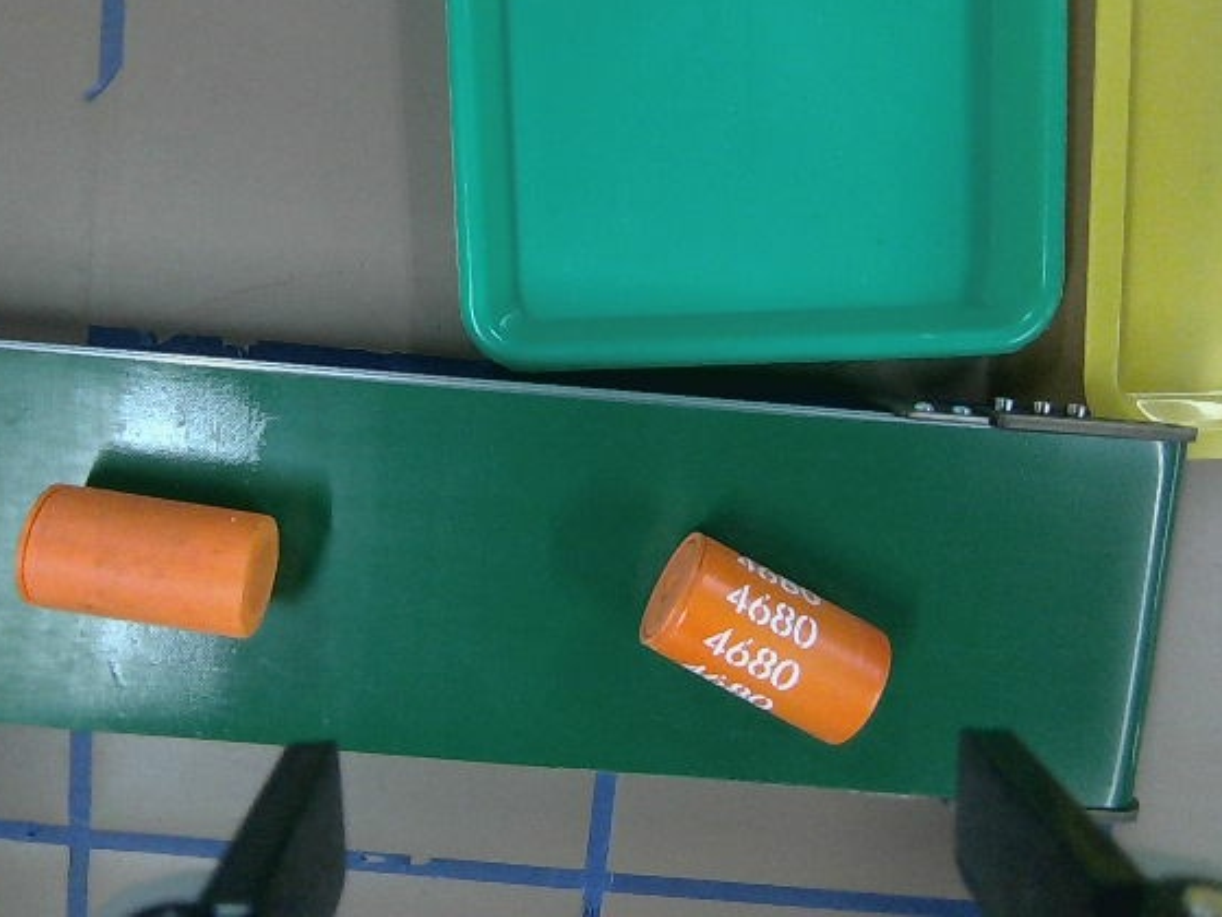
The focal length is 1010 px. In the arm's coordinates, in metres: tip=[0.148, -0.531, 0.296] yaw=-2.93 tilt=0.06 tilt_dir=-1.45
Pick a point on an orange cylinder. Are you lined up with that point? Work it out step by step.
Orange cylinder: at (725, 616)
Going straight down, the gripper lands at: (597, 510)
Gap right in the picture: about 0.045 m
Gap up in the picture: about -0.035 m
Picture right, in the arm's axes = (cos(yaw), sin(yaw)) = (cos(-2.93), sin(-2.93)) = (-0.978, -0.210)
Picture up, in the arm's axes = (-sin(yaw), cos(yaw)) = (0.210, -0.978)
Move = gap right * picture right + gap up * picture up = 0.045 * (-0.978, -0.210) + (-0.035) * (0.210, -0.978) = (-0.051, 0.025) m
Goal = tip + move = (0.148, -0.531) + (-0.051, 0.025) = (0.097, -0.506) m
Distance to move = sqrt((-0.051)^2 + 0.025^2) = 0.057 m
Lined up (within 0.02 m)? 0.057 >= 0.02, so no
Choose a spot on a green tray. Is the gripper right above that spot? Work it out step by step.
Green tray: at (760, 103)
Going straight down, the gripper lands at: (597, 510)
Gap right in the picture: about 0.075 m
Gap up in the picture: about 0.165 m
Picture right, in the arm's axes = (cos(yaw), sin(yaw)) = (cos(-2.93), sin(-2.93)) = (-0.978, -0.210)
Picture up, in the arm's axes = (-sin(yaw), cos(yaw)) = (0.210, -0.978)
Move = gap right * picture right + gap up * picture up = 0.075 * (-0.978, -0.210) + 0.165 * (0.210, -0.978) = (-0.039, -0.177) m
Goal = tip + move = (0.148, -0.531) + (-0.039, -0.177) = (0.109, -0.708) m
Distance to move = sqrt((-0.039)^2 + (-0.177)^2) = 0.181 m
Lined up (within 0.02 m)? 0.181 >= 0.02, so no
